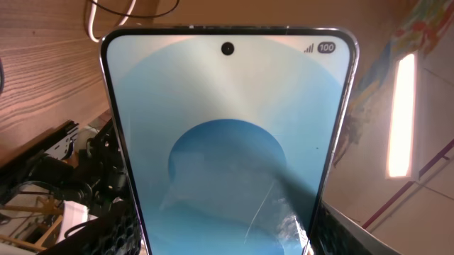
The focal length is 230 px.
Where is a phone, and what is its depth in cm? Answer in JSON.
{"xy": [229, 94], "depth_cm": 6.8}
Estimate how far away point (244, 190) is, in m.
0.08
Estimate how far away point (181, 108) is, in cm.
7.0
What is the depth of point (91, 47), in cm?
52.3
